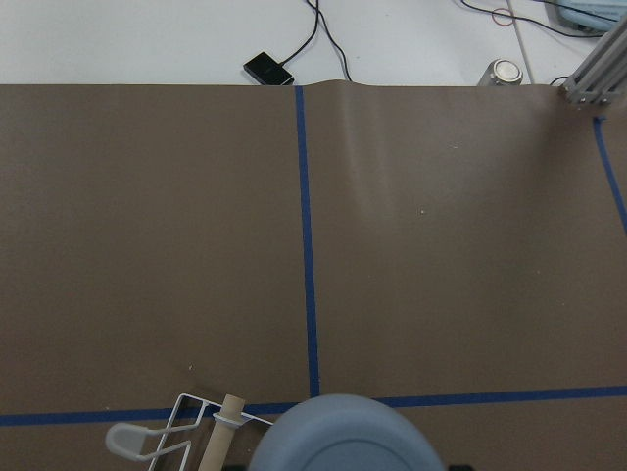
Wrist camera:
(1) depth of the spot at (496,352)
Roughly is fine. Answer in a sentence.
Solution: The camera sees the spot at (496,352) at a depth of 49 cm.
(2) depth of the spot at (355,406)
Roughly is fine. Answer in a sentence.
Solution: The camera sees the spot at (355,406) at a depth of 18 cm.
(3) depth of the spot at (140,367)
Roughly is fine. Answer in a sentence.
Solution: The camera sees the spot at (140,367) at a depth of 46 cm.
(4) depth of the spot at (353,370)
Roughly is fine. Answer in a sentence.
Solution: The camera sees the spot at (353,370) at a depth of 48 cm.
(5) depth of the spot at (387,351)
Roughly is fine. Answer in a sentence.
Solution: The camera sees the spot at (387,351) at a depth of 49 cm.
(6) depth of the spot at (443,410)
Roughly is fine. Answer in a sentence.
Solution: The camera sees the spot at (443,410) at a depth of 47 cm.
